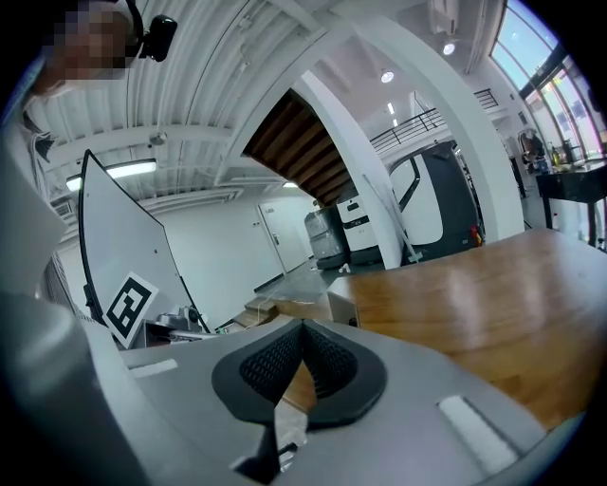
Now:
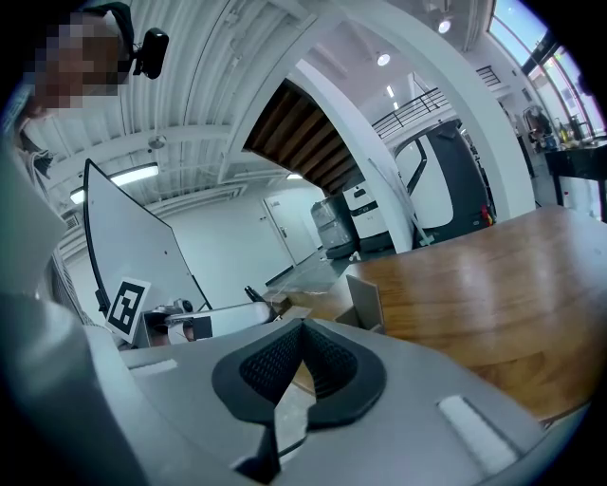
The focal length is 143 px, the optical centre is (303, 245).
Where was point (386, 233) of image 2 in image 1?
[376, 247]
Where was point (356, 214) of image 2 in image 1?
[348, 227]
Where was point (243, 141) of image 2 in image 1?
[243, 146]
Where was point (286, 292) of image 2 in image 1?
[274, 300]
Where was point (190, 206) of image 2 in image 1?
[184, 205]
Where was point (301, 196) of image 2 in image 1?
[295, 204]
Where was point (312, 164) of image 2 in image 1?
[309, 175]
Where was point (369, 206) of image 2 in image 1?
[361, 220]
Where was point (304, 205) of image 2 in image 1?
[298, 214]
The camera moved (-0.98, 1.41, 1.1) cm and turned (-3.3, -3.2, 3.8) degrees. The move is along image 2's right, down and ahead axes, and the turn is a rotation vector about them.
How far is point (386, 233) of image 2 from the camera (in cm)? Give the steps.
Match in image 1: (376, 247)
Lens distortion: too large to triangulate
Depth ≈ 169.6 cm
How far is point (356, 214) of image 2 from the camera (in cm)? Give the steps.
Match in image 1: (348, 227)
Lens distortion: small
With the camera's turn undone = (348, 227) rotated by (3.3, 3.2, -3.8) degrees = (356, 215)
Disparity in y = 215 - 214 = 1 px, too small to triangulate
Depth ≈ 189.8 cm
